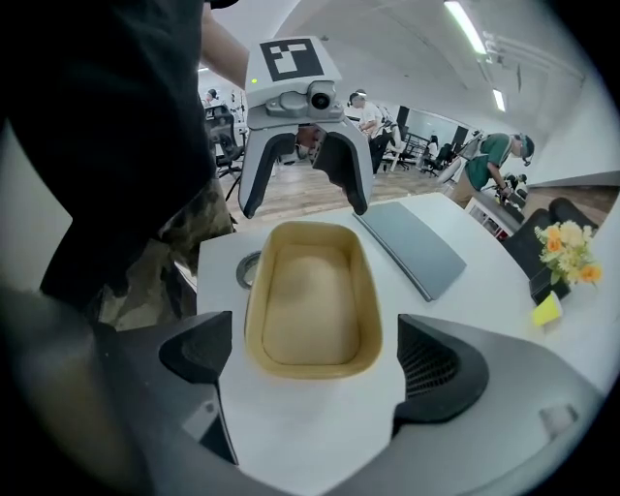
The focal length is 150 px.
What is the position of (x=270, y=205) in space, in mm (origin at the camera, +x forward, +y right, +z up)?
(1642, -477, 447)

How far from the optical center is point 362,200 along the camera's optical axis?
14.5 cm

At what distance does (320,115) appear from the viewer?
0.388ft

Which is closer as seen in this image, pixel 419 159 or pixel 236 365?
pixel 236 365

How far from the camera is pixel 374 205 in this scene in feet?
1.017

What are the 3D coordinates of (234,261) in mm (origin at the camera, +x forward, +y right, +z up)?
(201, -113, -25)

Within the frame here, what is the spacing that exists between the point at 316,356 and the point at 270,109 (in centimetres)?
24.1

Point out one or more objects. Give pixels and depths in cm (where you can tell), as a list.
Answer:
- round cable grommet (245, 272)
- container (313, 300): 16.4 cm

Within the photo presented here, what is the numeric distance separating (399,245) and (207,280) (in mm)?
306

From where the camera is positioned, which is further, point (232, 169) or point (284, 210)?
point (232, 169)

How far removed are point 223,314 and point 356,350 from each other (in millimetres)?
132

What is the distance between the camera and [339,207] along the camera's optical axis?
67.40 inches

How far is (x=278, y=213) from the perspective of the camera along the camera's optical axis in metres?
1.551

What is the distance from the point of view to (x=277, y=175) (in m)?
2.250

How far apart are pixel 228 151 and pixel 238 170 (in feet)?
1.480

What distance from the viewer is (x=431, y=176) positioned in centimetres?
356.5

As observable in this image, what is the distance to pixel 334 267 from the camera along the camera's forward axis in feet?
0.646

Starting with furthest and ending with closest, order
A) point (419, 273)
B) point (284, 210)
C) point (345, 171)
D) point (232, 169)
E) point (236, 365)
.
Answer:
point (232, 169)
point (284, 210)
point (419, 273)
point (345, 171)
point (236, 365)
